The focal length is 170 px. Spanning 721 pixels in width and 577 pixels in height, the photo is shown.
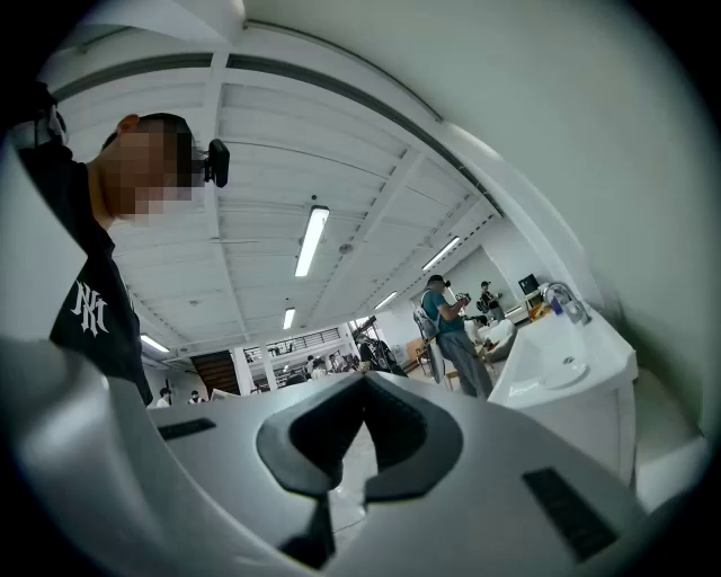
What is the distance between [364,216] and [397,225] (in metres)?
0.801

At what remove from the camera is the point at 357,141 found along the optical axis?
4.754 ft

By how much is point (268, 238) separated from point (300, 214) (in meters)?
0.540

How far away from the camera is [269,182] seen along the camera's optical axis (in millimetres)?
1466

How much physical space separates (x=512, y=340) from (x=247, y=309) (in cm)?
527.4

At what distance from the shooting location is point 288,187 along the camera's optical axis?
162.7cm

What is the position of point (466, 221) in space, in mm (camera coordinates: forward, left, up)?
(3807, -2654, 1712)

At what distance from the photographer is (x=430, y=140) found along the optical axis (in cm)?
155.2

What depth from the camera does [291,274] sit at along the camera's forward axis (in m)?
2.985

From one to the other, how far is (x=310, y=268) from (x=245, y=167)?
2031 mm

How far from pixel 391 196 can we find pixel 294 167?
1239mm

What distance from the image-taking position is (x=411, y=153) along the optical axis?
1692mm

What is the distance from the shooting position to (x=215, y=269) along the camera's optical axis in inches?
80.07

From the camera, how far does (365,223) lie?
251.4 cm

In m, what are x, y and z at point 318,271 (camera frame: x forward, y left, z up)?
(3.248, 0.878, 0.336)

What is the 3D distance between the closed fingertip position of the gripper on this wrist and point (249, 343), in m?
5.396

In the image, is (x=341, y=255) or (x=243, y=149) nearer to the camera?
(x=243, y=149)

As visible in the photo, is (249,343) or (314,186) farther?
(249,343)

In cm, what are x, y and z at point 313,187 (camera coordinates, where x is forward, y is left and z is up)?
(175.5, 57.1, 116.0)

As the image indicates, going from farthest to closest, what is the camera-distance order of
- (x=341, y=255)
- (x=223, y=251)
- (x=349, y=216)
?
1. (x=341, y=255)
2. (x=349, y=216)
3. (x=223, y=251)

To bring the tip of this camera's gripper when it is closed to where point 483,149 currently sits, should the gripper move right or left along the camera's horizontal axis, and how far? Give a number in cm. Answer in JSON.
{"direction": "right", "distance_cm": 95.5}

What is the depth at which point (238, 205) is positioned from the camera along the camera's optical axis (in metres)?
1.506

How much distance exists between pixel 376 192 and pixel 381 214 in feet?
1.053

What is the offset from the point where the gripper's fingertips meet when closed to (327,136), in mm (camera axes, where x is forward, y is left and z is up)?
(1195, 340, 1511)

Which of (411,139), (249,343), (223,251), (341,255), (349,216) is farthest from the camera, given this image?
(249,343)

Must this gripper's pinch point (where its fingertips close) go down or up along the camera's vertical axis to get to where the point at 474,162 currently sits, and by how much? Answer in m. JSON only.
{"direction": "up", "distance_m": 1.079}

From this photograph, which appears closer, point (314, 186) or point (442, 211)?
point (314, 186)
